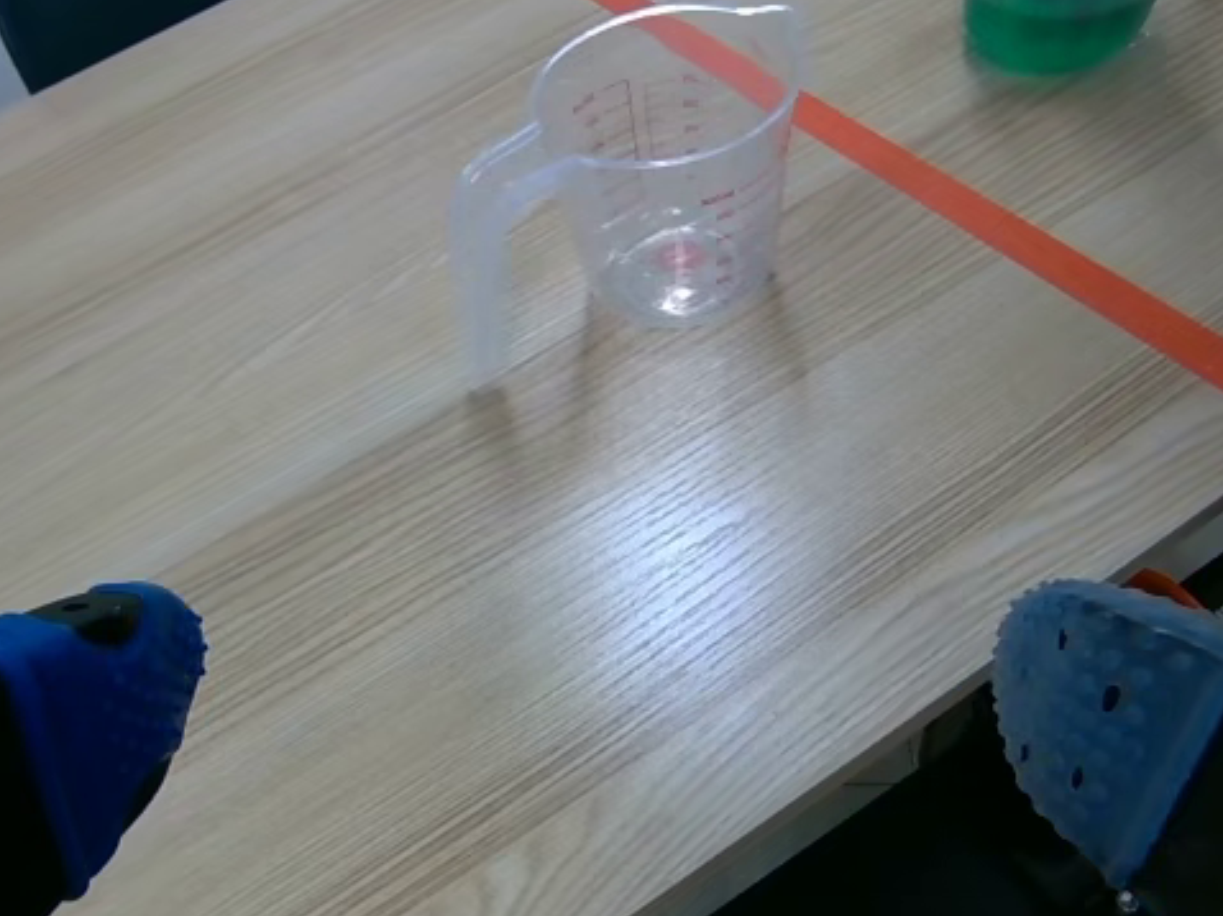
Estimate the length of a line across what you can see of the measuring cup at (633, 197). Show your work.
Actual span ~ 10.9 cm
Endpoints: (585, 34), (671, 324)
Span in the image = sqrt((671 - 585)**2 + (324 - 34)**2) = 302 px
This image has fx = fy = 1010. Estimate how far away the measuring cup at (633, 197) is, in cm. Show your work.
Distance = focal length * actual span / span in the image = 1010 * 10.9 / 302 = 36.5 cm
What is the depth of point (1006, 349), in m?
0.359
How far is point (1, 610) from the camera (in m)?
0.380
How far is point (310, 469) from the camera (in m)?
0.389
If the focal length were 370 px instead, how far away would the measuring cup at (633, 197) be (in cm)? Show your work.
Distance = focal length * actual span / span in the image = 370 * 10.9 / 302 = 13.4 cm
